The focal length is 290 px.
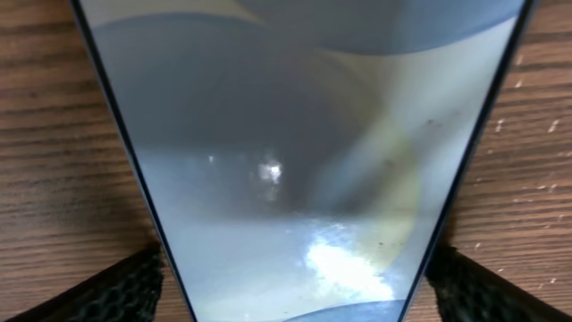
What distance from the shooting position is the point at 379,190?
78mm

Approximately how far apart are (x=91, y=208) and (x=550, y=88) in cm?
12.1

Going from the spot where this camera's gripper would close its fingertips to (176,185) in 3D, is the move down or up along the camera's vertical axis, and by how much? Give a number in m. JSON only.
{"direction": "up", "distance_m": 0.027}

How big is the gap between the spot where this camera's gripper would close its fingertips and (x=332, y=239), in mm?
19

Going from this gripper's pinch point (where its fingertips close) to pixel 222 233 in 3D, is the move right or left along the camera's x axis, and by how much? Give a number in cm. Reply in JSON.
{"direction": "left", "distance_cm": 1.8}

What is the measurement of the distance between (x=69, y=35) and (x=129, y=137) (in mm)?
23

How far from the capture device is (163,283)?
103 mm

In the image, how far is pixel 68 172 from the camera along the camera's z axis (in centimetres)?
7.7

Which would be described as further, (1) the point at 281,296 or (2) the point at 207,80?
(1) the point at 281,296

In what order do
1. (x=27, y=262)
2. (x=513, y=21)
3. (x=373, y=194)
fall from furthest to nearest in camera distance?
1. (x=27, y=262)
2. (x=373, y=194)
3. (x=513, y=21)

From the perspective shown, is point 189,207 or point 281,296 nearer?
point 189,207

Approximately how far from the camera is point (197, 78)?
0.061 m

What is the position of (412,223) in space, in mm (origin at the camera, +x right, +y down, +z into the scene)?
(37, 18, 85)

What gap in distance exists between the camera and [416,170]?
75mm

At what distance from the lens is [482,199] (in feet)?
0.269

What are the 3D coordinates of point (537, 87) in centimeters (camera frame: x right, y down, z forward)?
(5.5, -1.6, 6.3)

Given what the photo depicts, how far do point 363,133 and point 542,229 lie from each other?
2.75 inches

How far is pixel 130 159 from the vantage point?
7.4 centimetres

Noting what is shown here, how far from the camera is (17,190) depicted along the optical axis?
0.267 ft

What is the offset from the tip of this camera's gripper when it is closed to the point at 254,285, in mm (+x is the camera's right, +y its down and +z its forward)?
(-11, 10, 7)

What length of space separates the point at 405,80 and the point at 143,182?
0.069 meters

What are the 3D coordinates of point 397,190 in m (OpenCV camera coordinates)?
(0.030, 0.008, 0.078)

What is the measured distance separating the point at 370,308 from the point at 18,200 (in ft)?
0.399

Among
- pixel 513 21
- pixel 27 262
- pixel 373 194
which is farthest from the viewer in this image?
pixel 27 262

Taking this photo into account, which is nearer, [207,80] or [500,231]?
[207,80]

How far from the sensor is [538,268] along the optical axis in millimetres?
100
